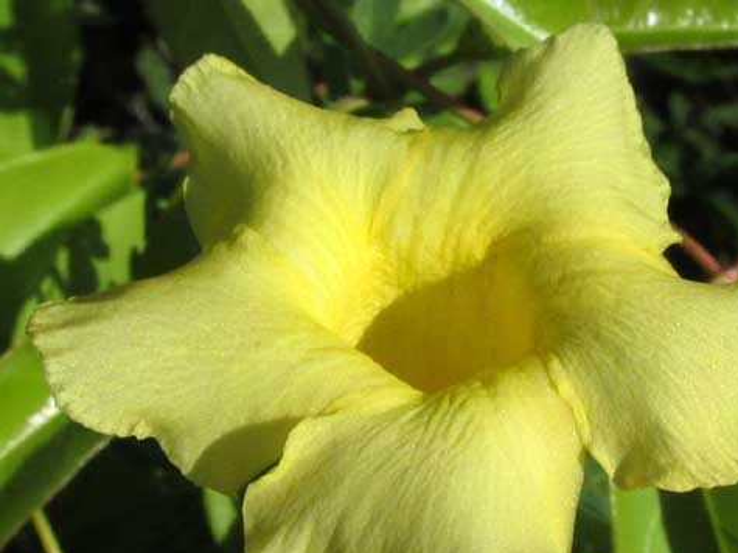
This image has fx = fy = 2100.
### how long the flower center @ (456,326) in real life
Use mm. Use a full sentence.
Taking its longest dimension, the flower center @ (456,326) measures about 15 millimetres.

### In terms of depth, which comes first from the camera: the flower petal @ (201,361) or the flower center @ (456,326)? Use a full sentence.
Of the flower petal @ (201,361) and the flower center @ (456,326), the lower depth value goes to the flower petal.

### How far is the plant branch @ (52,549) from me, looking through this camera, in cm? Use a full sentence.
The camera sees the plant branch @ (52,549) at a depth of 20.1 centimetres.

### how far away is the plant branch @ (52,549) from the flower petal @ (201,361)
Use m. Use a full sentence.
A straight line from the flower petal @ (201,361) to the plant branch @ (52,549) would be 0.049 metres long.

